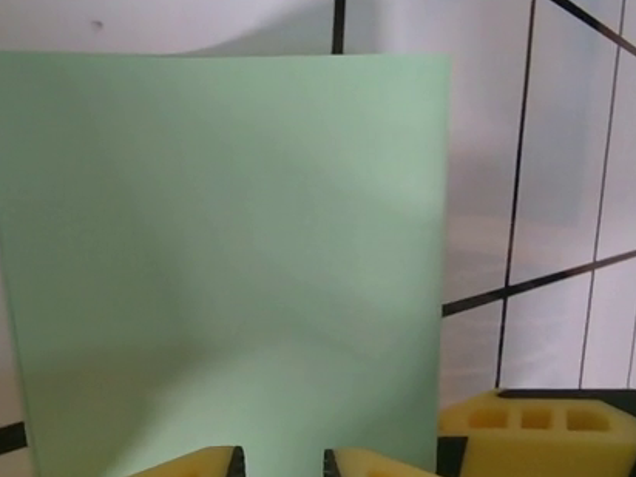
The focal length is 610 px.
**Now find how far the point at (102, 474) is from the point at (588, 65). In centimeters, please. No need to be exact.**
24

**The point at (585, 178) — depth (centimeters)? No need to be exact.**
26

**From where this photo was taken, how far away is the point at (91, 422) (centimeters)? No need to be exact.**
9

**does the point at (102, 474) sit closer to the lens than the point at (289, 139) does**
yep

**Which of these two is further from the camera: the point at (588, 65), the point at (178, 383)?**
point at (588, 65)

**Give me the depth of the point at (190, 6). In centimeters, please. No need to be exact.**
10

